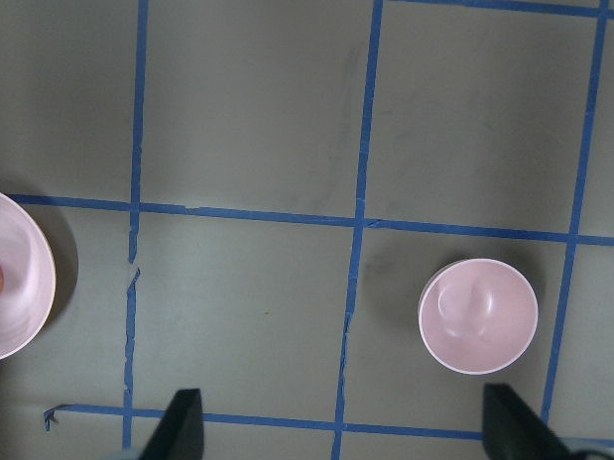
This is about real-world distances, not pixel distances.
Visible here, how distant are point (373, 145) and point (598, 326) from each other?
1.076 ft

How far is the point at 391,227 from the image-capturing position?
1.648 ft

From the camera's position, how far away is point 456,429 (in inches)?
20.99

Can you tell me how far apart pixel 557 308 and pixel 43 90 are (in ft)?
1.990

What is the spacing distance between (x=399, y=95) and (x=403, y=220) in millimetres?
132

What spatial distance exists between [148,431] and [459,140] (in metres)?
0.478

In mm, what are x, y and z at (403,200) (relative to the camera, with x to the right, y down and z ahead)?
(104, -32, 499)

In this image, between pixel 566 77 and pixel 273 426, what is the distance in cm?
49.9

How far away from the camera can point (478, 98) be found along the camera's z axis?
1.595 feet

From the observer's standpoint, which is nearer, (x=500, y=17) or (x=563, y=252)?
(x=500, y=17)

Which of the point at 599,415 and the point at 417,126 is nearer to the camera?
the point at 417,126

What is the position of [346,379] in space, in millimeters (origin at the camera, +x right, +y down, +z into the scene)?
(45, 170, 523)

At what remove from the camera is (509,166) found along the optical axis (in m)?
0.495

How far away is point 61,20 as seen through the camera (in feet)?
1.548

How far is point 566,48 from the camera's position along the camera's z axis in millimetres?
481

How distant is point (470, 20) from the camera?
0.476 meters

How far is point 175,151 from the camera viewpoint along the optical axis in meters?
0.489

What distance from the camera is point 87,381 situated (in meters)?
0.520

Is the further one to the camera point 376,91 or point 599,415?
point 599,415

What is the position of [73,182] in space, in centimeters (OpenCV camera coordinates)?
(-25.0, -5.1, 49.2)

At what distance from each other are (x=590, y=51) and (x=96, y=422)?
2.225ft
